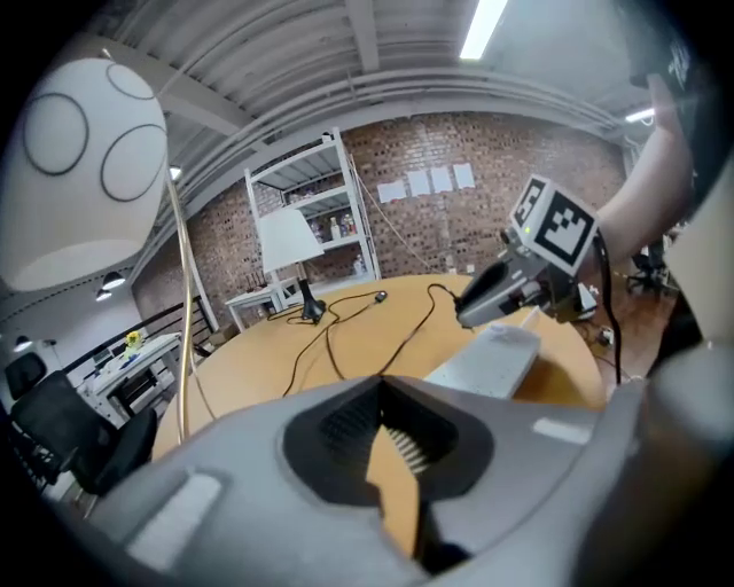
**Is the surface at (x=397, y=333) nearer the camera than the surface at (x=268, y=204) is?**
Yes.

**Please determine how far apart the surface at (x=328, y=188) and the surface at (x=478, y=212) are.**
167.9 cm.

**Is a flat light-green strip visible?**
No.

